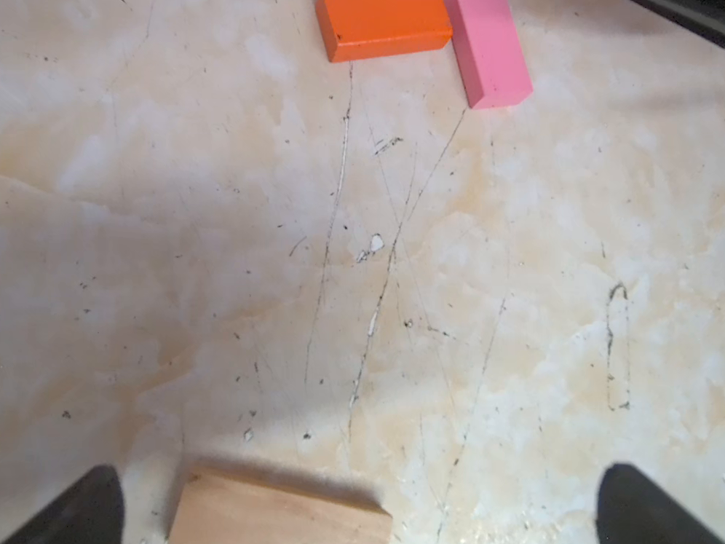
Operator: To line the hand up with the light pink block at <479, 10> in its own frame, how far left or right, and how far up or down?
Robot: 6.1 cm to the right and 6.3 cm up.
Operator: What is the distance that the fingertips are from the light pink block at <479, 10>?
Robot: 21.8 cm.
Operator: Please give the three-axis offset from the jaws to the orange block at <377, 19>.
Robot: 0.9 cm to the right, 6.2 cm up and 17.9 cm forward.
